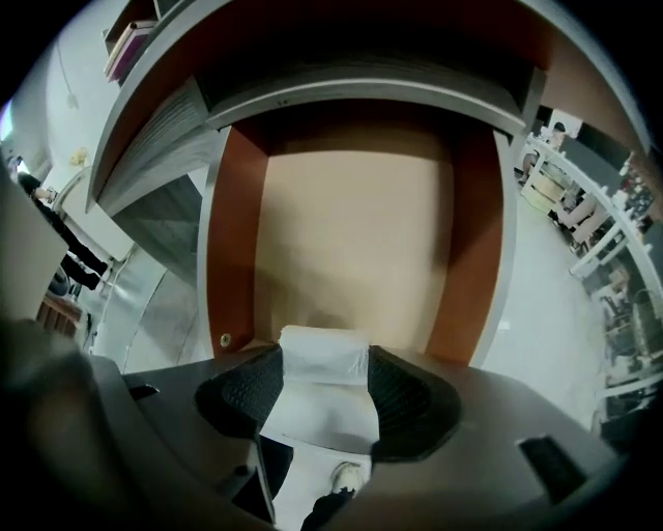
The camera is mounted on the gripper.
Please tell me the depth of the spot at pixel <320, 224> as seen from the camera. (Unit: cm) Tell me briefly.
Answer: 13.5 cm, roughly.
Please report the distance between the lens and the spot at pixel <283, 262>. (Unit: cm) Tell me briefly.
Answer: 14.3 cm.
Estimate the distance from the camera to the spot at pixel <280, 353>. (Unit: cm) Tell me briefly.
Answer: About 9.1 cm from the camera.
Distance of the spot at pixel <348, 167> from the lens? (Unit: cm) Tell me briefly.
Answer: 12.6 cm from the camera.
